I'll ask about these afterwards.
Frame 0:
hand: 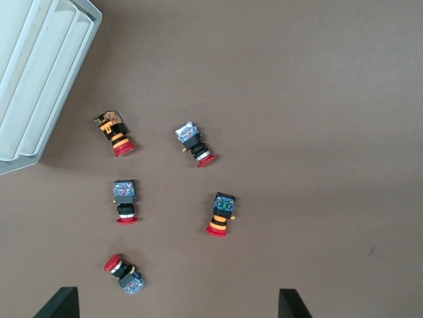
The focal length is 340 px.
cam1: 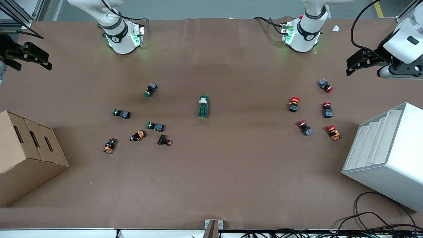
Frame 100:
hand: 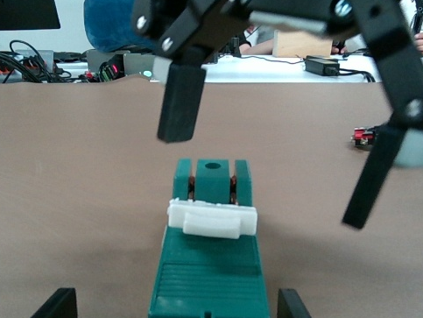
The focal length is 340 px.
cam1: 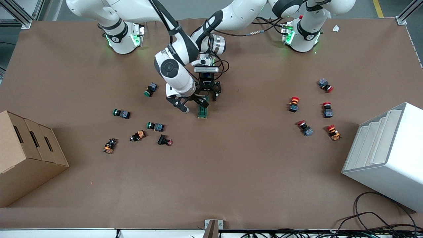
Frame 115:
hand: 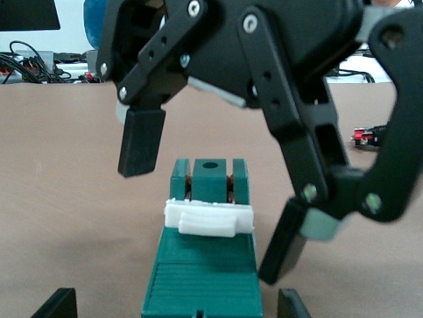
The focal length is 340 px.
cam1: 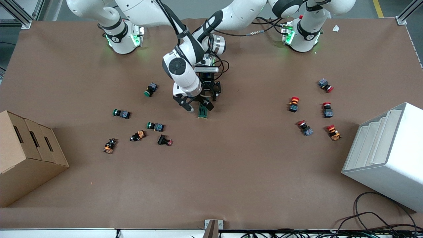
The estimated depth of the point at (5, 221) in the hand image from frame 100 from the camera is 0.219 metres.
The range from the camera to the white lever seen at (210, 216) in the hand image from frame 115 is 0.139 metres.
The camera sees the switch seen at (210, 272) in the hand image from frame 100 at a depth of 0.133 metres.
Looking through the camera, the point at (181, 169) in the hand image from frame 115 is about 0.184 metres away.
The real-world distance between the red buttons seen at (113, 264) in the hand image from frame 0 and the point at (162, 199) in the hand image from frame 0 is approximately 0.152 metres.
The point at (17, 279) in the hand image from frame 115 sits 0.167 metres from the camera.
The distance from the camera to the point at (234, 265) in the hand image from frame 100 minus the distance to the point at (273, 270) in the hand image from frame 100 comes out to -0.042 metres.
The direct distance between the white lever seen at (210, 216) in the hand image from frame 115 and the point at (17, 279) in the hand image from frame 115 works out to 0.111 metres.
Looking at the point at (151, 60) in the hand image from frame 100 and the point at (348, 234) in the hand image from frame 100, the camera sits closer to the point at (348, 234) in the hand image from frame 100.
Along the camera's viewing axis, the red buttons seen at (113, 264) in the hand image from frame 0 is 0.616 metres out.
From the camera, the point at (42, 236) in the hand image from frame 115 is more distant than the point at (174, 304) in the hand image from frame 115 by 0.085 metres.
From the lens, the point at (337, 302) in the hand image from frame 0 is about 0.664 metres away.
